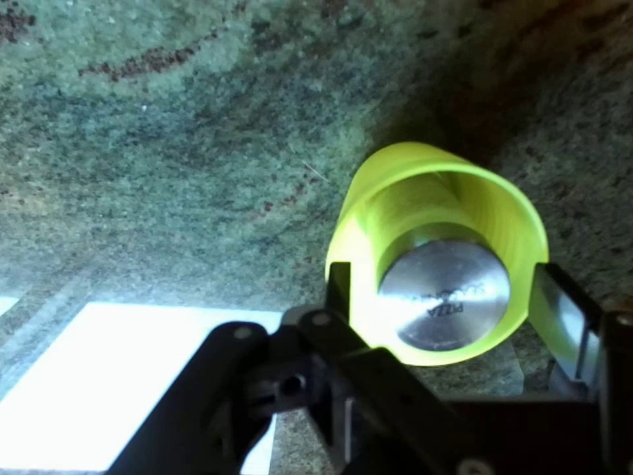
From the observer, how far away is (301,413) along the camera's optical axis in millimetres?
297

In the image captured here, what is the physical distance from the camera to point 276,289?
26.4cm

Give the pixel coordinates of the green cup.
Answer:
(411, 158)

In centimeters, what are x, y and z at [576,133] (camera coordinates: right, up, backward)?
(12.5, 5.0, -22.5)

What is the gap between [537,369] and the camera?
0.919 ft

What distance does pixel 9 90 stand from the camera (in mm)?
227

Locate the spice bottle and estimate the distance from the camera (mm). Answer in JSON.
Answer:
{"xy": [446, 301], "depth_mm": 156}

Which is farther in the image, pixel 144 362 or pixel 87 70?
pixel 144 362

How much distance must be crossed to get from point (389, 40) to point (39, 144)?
16.9 centimetres

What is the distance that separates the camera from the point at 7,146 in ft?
0.777

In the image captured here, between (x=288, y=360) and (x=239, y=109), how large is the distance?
0.475 feet

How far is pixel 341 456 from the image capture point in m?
0.105

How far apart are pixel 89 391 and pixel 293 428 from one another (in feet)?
0.401

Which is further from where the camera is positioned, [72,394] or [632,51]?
[72,394]

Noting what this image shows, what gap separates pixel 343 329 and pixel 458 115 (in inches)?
5.74

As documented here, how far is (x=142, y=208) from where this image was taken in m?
0.247

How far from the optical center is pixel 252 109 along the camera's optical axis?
8.88 inches

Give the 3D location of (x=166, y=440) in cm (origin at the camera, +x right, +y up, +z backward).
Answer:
(-2.5, -3.5, -8.4)

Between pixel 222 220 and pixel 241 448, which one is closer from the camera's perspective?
pixel 241 448
